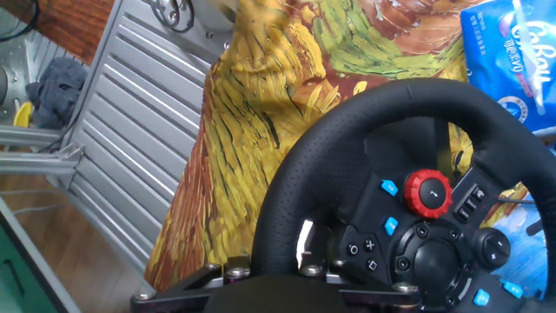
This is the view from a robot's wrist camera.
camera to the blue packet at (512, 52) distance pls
36.4 cm
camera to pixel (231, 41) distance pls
57.3 cm
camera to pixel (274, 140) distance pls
54.5 cm
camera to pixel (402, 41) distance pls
46.6 cm
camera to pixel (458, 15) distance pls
43.5 cm
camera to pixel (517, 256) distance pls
39.0 cm
